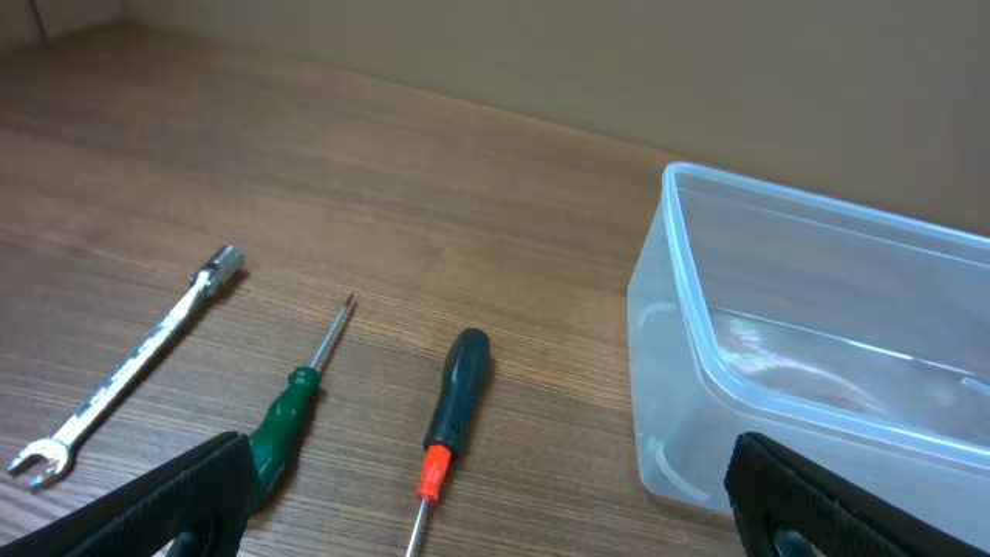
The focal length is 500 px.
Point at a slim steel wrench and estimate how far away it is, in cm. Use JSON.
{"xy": [53, 449], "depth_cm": 20.5}
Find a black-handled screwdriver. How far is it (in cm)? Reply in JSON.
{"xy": [469, 358], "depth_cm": 26.9}
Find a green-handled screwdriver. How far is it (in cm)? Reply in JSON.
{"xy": [276, 433], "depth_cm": 22.1}
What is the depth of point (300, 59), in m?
0.58
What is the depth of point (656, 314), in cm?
27.3
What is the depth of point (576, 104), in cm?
56.8
